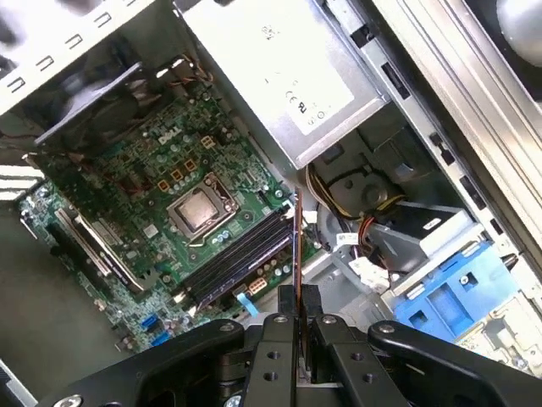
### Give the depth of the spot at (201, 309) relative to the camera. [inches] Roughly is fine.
14 inches

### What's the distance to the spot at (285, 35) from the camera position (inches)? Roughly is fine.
9 inches

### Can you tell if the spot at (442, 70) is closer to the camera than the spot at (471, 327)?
No

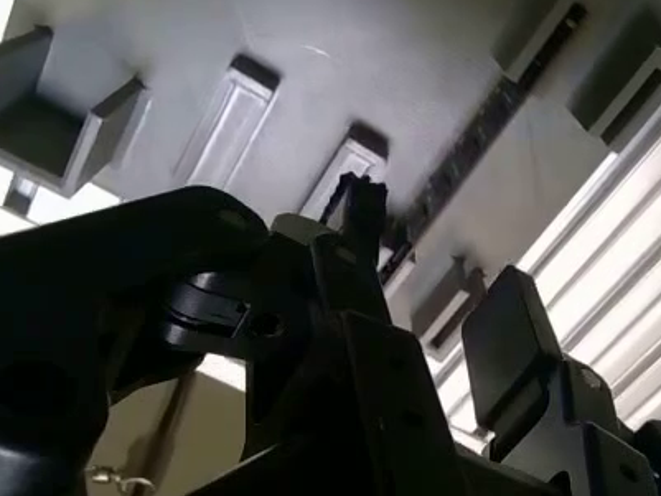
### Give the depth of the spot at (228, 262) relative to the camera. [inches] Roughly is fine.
4 inches

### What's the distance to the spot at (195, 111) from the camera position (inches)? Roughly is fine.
10 inches

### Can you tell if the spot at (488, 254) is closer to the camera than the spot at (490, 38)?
No

